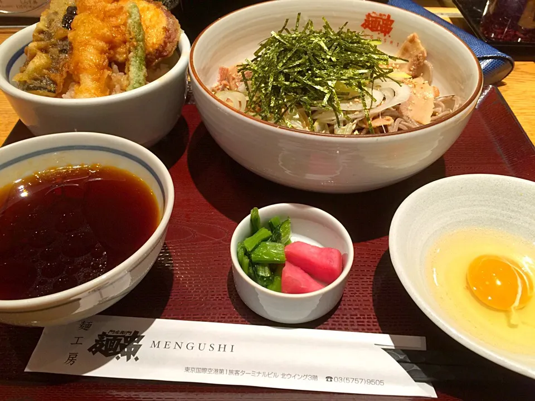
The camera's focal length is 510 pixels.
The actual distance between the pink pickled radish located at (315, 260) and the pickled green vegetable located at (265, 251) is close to 3.3 cm.
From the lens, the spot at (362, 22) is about 48.8 cm away.
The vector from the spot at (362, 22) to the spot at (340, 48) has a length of 7.9 cm.
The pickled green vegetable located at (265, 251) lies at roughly 33.2 cm from the camera.
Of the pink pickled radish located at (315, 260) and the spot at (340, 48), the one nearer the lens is the pink pickled radish located at (315, 260).
